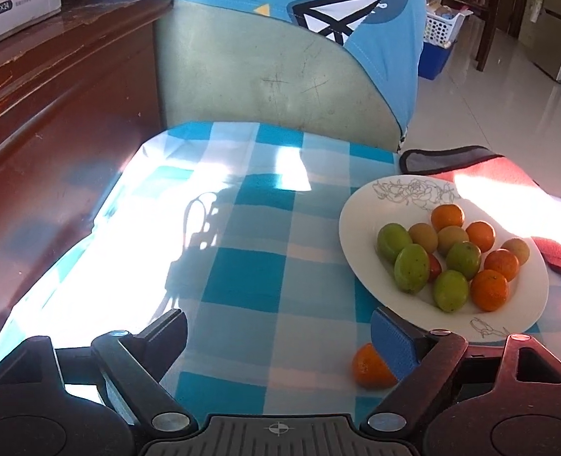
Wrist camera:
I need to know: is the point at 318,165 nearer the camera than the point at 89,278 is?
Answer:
no
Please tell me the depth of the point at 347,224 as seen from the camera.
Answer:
~310 millimeters
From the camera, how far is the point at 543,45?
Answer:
~2358 millimeters
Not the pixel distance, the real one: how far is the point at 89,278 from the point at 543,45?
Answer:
~3649 millimeters
